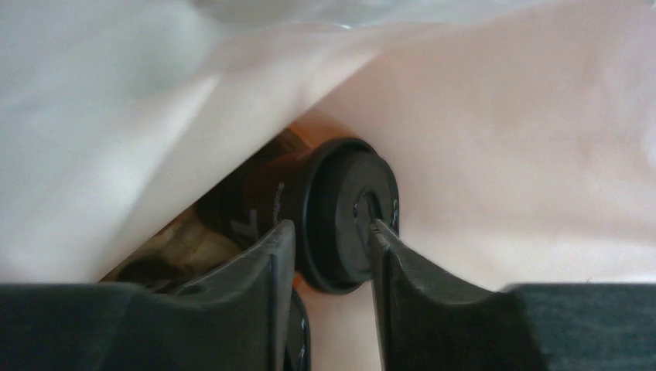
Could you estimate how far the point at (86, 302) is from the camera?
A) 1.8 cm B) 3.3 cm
B
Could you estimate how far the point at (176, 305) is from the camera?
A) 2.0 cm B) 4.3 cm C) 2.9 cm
B
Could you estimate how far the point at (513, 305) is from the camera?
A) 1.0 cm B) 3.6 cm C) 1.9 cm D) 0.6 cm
B
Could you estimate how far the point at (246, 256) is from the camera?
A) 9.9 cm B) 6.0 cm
A
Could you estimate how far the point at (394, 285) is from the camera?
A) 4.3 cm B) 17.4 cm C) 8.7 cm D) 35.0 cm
C
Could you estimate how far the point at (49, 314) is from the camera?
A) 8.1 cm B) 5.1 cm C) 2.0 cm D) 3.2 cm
D
